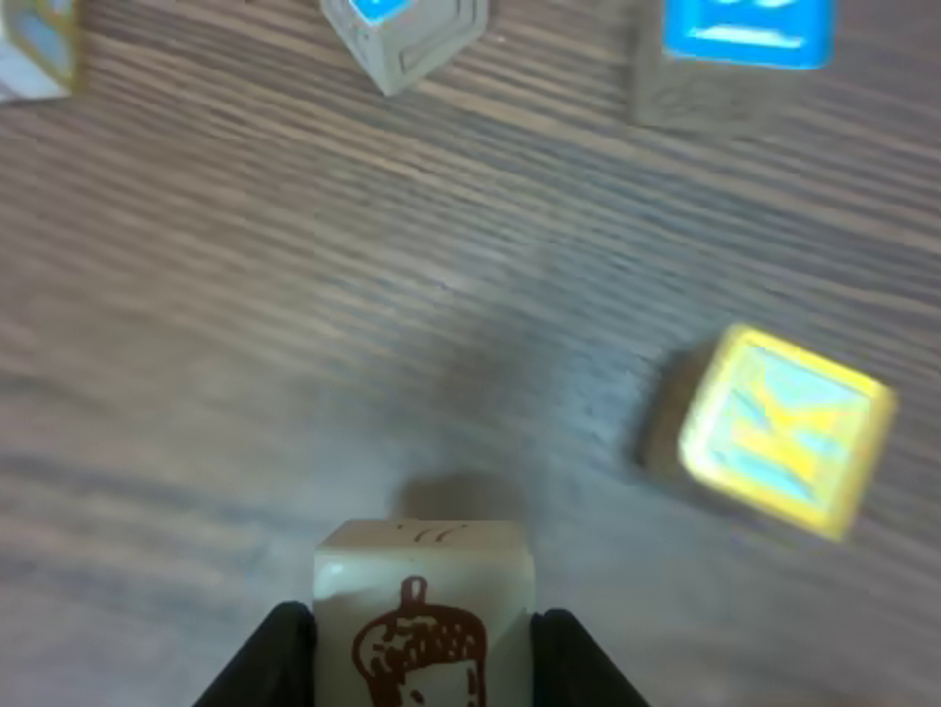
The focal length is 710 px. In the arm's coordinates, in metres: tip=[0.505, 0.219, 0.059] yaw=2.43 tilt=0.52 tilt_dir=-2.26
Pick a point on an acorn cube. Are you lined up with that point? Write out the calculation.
Acorn cube: pixel (423, 647)
Going straight down, the gripper lands at: (445, 645)
Error right in the image ≈ -0.002 m
Error up in the image ≈ 0.001 m
Image right, in the arm's axes = (cos(yaw), sin(yaw)) = (cos(2.43), sin(2.43)) = (-0.757, 0.653)
Image up, in the arm's axes = (-sin(yaw), cos(yaw)) = (-0.653, -0.757)
Move = error right × image right + error up × image up = -0.002 × (-0.757, 0.653) + 0.001 × (-0.653, -0.757) = (0.001, -0.002) m
Target = tip + move = (0.505, 0.219) + (0.001, -0.002) = (0.506, 0.217) m
Length of the move = √(0.001² + (-0.002)²) = 0.002 m
Lined up (within 0.02 m)? 0.002 < 0.02, so yes
